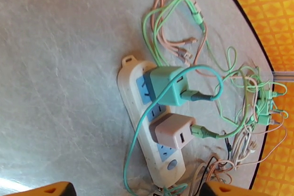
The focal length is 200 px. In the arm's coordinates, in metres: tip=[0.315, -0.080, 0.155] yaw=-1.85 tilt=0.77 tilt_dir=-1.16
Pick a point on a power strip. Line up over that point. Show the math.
Power strip: pixel (130, 89)
Where the gripper would land: (58, 131)
Gap right in the image ≈ 0.079 m
Gap up in the image ≈ 0.047 m
Image right, in the arm's axes = (cos(yaw), sin(yaw)) = (cos(-1.85), sin(-1.85)) = (-0.276, -0.961)
Image up, in the arm's axes = (-sin(yaw), cos(yaw)) = (0.961, -0.276)
Move = gap right × image right + gap up × image up = 0.079 × (-0.276, -0.961) + 0.047 × (0.961, -0.276) = (0.023, -0.089) m
Target = tip + move = (0.315, -0.080) + (0.023, -0.089) = (0.338, -0.169) m
Length of the move = √(0.023² + (-0.089)²) = 0.092 m
Lined up before moving (within 0.02 m)? 0.092 ≥ 0.02, so no
